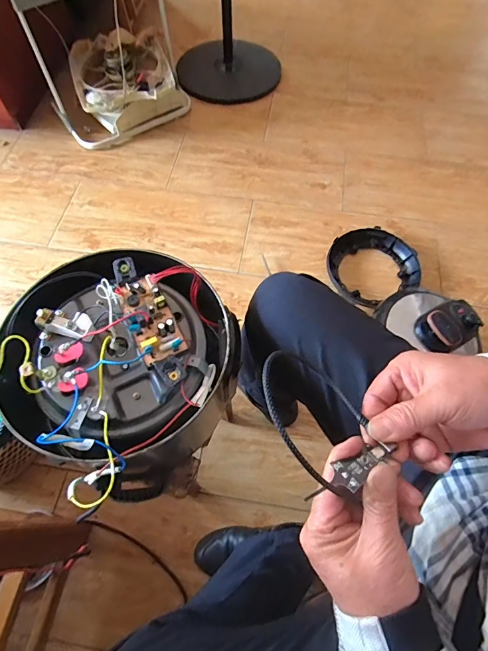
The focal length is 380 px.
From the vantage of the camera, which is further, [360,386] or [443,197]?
[443,197]

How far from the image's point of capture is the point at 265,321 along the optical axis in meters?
0.477

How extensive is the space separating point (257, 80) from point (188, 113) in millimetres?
339

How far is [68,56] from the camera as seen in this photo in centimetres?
131.5

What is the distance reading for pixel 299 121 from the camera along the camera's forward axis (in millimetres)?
1438

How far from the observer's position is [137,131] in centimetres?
140.2

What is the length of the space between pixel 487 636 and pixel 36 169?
1.585m

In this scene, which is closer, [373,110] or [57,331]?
[57,331]

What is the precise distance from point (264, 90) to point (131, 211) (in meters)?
0.804

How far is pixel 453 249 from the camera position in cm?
119.1

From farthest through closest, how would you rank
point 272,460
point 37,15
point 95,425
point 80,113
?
point 80,113, point 37,15, point 272,460, point 95,425

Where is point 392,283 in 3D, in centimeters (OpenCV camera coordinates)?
(44.6, -12.7, 113.0)

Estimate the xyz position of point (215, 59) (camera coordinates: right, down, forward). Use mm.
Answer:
(-118, -1105, 1553)

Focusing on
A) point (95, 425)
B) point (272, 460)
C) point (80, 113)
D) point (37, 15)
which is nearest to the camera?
point (95, 425)

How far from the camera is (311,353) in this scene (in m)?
0.456

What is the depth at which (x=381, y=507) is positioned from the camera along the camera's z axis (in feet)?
0.957

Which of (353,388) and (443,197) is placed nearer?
(353,388)

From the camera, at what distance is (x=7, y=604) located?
2.146 ft

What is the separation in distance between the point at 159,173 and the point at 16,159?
0.528 metres

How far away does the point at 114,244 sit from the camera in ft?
3.817

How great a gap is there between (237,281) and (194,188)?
1.381ft

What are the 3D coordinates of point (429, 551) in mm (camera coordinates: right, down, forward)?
(173, 211, 356)

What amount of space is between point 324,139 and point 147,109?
67.3 cm
